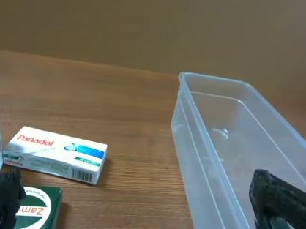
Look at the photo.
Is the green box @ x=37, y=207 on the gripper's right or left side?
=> Left.
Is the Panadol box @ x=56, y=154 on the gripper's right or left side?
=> Left.
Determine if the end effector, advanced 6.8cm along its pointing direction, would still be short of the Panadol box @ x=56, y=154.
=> Yep.
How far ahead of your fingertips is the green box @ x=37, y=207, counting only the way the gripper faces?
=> 8.6cm.
